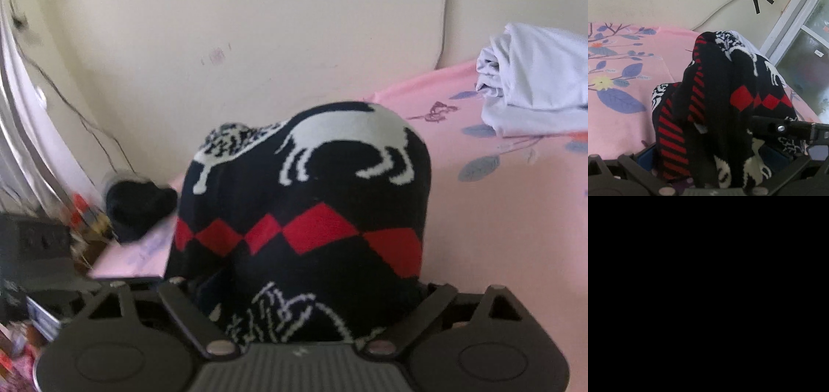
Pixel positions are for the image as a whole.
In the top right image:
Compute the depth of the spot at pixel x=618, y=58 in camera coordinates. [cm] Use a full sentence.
The spot at pixel x=618, y=58 appears at a camera distance of 23.5 centimeters.

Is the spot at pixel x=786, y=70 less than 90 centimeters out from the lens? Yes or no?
Yes.

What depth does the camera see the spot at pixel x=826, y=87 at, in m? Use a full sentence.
Along the camera's viewing axis, the spot at pixel x=826, y=87 is 0.511 meters out.

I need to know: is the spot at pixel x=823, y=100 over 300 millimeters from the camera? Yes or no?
Yes.

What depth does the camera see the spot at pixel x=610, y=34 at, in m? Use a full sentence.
From the viewpoint of this photo, the spot at pixel x=610, y=34 is 0.298 meters away.

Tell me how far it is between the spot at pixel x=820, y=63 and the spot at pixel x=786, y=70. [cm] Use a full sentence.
In the real scene, the spot at pixel x=820, y=63 and the spot at pixel x=786, y=70 are separated by 17.1 centimeters, point to point.

